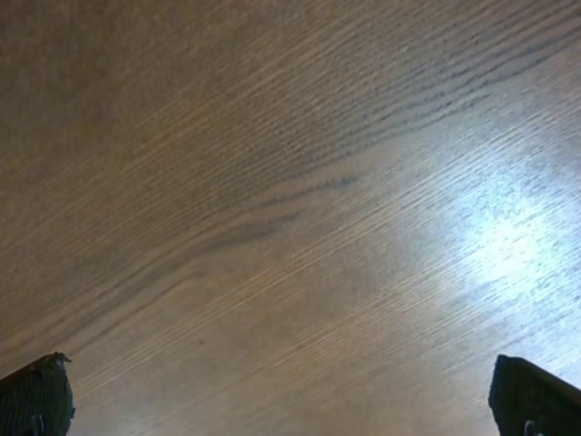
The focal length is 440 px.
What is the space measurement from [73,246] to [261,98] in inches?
4.88

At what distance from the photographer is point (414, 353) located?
273 mm

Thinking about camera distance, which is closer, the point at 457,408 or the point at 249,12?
the point at 249,12

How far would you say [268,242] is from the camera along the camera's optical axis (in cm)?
23.6

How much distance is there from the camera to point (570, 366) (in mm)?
291

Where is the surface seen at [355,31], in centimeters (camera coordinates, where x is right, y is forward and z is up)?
(3.0, 20.3, 8.7)

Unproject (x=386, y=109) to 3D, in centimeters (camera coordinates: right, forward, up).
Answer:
(4.8, 21.7, 5.4)

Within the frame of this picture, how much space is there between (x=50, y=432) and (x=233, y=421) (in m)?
0.212

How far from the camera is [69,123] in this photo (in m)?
0.204

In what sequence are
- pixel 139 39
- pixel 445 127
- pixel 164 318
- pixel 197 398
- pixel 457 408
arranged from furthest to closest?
pixel 457 408 → pixel 197 398 → pixel 164 318 → pixel 445 127 → pixel 139 39

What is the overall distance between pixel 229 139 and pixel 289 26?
0.059 metres

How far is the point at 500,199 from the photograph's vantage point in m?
0.241

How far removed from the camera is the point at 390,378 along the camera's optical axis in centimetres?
27.8

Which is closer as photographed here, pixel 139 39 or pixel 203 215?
pixel 139 39

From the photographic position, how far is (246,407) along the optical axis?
0.275 meters

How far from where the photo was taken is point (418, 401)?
28.8cm

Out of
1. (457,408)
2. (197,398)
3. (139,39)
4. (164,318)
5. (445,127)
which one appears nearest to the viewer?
(139,39)

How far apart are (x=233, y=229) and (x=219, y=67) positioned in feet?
0.266

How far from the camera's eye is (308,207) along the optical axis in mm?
231

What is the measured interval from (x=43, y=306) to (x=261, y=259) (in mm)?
122

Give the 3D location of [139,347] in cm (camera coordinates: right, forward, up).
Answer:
(-8.8, 25.1, -7.5)

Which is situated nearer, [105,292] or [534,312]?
[105,292]

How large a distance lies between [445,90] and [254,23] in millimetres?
99
